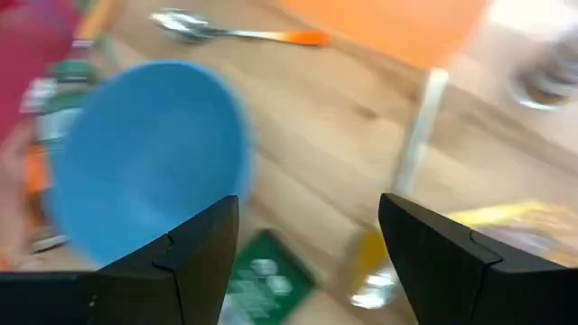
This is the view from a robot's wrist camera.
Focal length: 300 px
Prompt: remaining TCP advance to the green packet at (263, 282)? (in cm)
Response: 6.6 cm more.

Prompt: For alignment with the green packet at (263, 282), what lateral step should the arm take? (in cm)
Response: Around 2.8 cm to the left.

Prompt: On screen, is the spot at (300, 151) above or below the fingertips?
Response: The spot at (300, 151) appears above the fingertips in the photo.

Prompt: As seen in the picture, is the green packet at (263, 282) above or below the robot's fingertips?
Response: The green packet at (263, 282) appears below the robot's fingertips in the picture.

